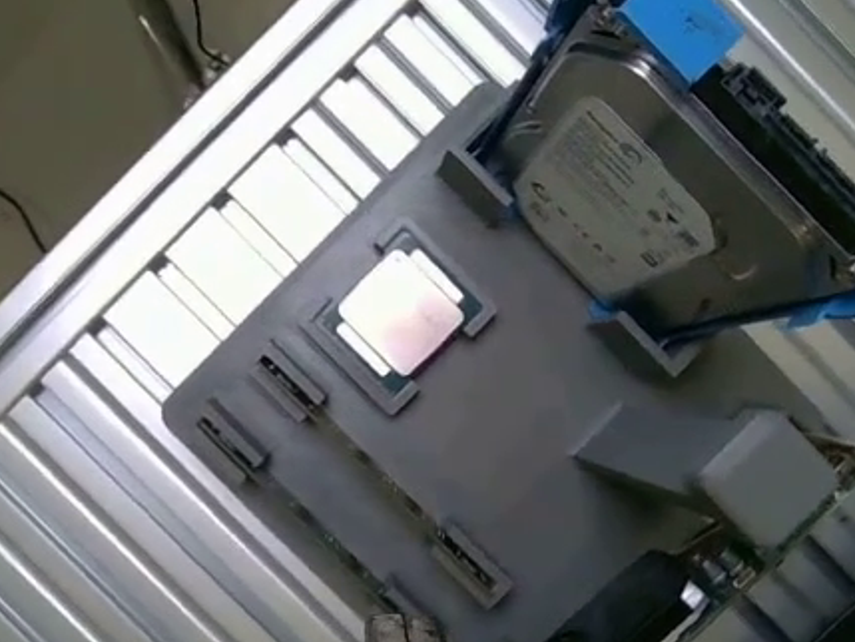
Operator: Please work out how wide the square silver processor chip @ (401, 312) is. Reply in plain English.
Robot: Close to 1.9 inches.
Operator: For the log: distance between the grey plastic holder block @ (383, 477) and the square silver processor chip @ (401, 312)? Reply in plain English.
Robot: Around 2.8 inches.
